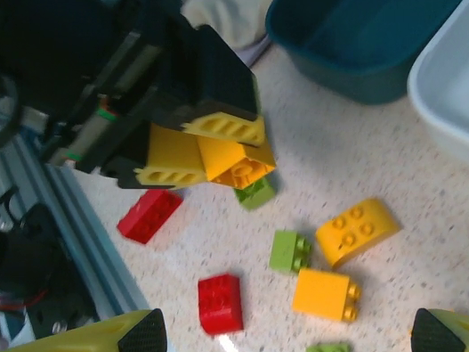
<question>A tight bounding box around the small green brick seen at [291, 247] must grow to also include the yellow brick seen at [367, 223]. Which side edge has to be pushed outward, the right or left one?</question>
<answer>Right</answer>
<question>After a quarter turn counterclockwise, is the yellow brick seen at [367, 223] below or above the small green brick seen at [291, 247]?</question>
<answer>Above</answer>
